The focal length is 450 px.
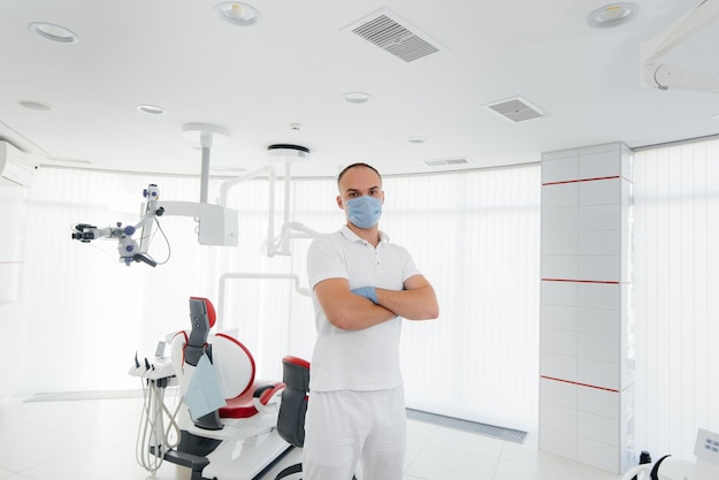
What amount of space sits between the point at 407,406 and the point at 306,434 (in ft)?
11.9

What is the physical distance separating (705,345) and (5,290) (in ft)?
19.9

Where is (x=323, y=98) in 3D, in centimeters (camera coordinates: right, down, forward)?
(-22, -86, 275)

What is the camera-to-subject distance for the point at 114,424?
13.6 ft

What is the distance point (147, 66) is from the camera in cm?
236

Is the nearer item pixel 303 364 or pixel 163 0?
pixel 163 0

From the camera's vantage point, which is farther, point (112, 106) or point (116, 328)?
point (116, 328)

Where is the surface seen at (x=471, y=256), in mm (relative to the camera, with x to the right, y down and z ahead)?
(1154, 167, 4662)

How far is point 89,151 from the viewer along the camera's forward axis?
4.29 m

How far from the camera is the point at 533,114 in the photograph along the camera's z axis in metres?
2.93

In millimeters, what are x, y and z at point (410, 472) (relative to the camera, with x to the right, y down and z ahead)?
(377, 1732, 3357)

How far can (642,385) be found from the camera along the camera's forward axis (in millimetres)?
3622

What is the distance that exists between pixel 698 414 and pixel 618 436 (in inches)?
23.4

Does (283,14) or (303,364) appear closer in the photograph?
(283,14)

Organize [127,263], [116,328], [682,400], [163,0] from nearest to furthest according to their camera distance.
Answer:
[163,0], [127,263], [682,400], [116,328]

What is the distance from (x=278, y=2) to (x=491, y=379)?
3.92 meters

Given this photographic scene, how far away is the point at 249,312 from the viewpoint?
5.46 m

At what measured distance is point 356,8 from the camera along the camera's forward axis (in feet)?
5.74

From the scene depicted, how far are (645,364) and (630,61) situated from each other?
2558 mm

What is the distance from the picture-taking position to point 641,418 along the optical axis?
3607mm

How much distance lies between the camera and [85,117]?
3.27 metres

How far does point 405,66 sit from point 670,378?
3163 mm

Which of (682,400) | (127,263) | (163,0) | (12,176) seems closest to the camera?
(163,0)
